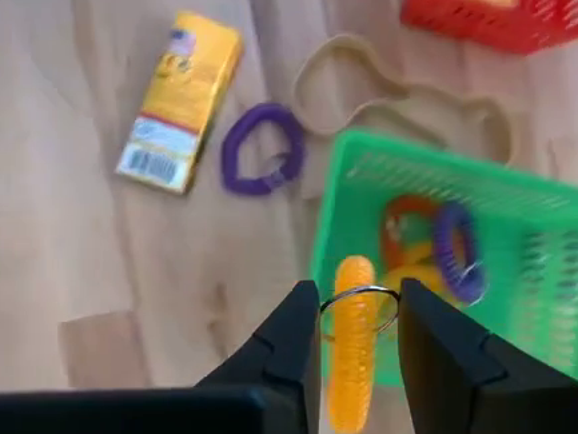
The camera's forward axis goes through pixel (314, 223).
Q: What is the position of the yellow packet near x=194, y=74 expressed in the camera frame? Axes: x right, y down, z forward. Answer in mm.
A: (-69, -80, 233)
